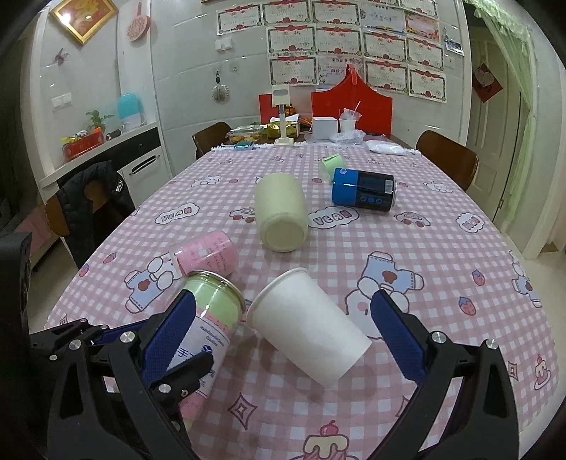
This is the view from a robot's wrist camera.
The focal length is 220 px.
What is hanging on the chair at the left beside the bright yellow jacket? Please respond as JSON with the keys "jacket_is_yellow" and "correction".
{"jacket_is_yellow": false, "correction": "The jacket on the chair at the left is black, and no yellow jacket is visible there."}

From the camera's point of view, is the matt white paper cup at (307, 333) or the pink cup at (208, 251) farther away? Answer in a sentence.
The pink cup is further.

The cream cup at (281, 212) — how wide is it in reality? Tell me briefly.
About 7.0 cm, judging by the image.

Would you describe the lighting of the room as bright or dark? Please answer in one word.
Bright

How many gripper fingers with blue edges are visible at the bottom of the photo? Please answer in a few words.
Two gripper fingers

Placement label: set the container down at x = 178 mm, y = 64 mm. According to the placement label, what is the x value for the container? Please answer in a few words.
178 mm

